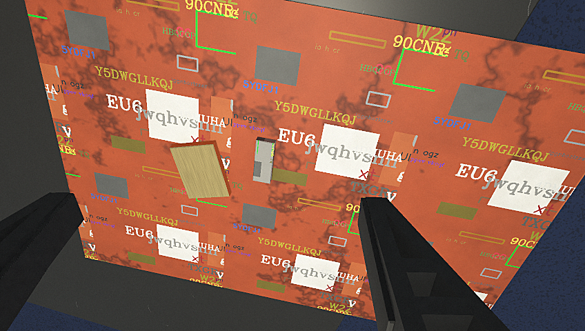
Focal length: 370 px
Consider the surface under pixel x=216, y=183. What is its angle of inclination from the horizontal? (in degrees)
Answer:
0 deg
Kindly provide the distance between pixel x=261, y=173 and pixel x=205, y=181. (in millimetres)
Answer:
71 millimeters
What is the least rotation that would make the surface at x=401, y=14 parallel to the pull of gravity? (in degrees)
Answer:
90 deg
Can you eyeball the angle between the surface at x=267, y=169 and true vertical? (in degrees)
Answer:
88 deg
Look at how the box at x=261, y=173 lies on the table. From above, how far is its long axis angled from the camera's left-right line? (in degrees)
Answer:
83 deg
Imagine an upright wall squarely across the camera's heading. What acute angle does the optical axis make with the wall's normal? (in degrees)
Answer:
57 deg
